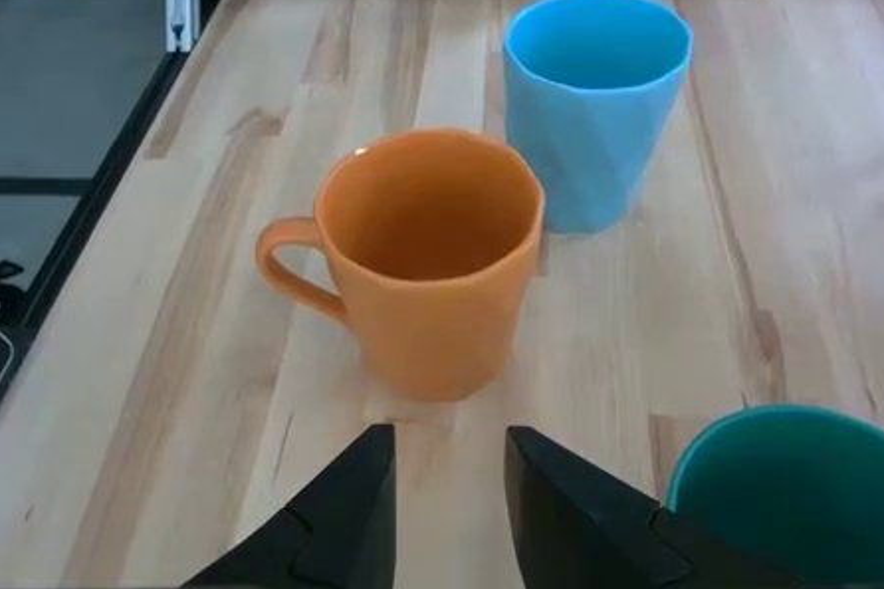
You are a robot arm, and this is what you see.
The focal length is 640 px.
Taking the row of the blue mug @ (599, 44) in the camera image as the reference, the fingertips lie below it.
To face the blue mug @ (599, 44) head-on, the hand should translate 9 centimetres to the right and 9 centimetres up.
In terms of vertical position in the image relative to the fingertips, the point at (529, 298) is further up.
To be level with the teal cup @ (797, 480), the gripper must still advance 7 centimetres.
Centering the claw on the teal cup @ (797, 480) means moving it 11 centimetres to the right and 5 centimetres down.
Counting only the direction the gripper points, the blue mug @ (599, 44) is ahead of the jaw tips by 27 centimetres.
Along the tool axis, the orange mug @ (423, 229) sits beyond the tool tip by 20 centimetres.
